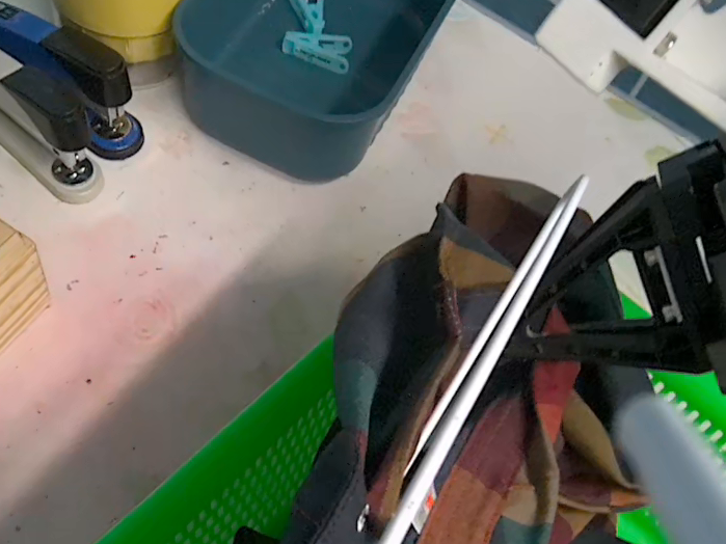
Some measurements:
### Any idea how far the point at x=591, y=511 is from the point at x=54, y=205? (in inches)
14.8

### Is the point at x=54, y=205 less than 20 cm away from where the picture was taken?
No.

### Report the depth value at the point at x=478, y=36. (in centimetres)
69.0

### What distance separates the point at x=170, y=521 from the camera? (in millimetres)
278

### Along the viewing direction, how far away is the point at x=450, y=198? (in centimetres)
36.1

